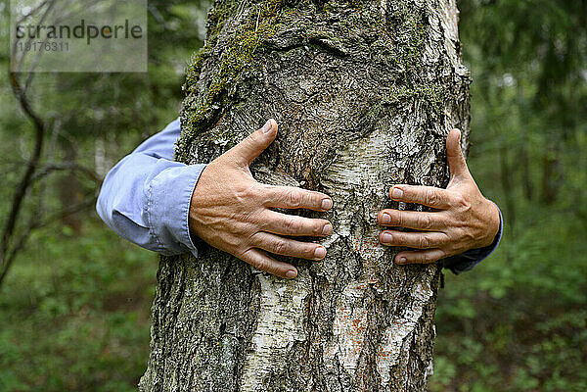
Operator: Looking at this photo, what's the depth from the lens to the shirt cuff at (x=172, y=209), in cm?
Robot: 82.9
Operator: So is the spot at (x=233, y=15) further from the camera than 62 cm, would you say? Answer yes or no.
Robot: Yes
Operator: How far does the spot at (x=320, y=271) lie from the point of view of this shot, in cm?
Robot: 83.6
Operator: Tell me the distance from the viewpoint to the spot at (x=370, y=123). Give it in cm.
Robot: 85.0
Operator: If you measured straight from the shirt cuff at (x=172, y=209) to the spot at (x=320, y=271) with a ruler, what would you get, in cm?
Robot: 21.3
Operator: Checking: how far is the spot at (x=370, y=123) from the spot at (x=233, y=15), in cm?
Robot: 26.8
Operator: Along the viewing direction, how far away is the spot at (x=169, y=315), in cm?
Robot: 90.0
